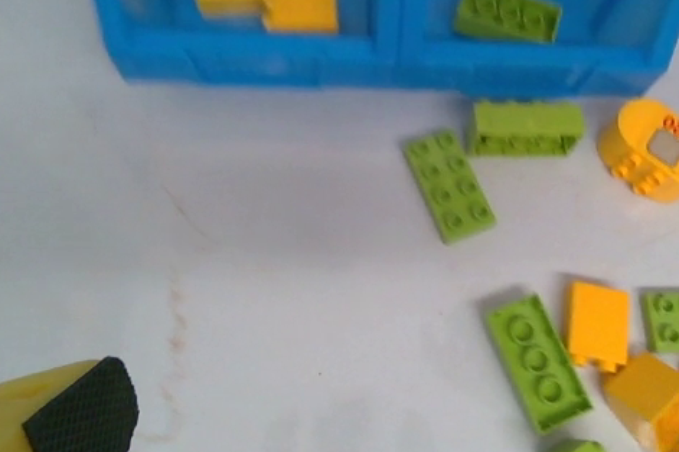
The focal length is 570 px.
Query: In terms of width, is the small orange-yellow studded plastic brick @ 600,310 smaller than 2 centimetres?
Result: no
Query: From the lime-green lego @ 532,353, in which camera directions and by how much does the small orange-yellow studded plastic brick @ 600,310 lie? Left/right, up/down, forward/back please. Use cm. Positive means right and up and forward.
Result: 3.8, 2.1, 0.6
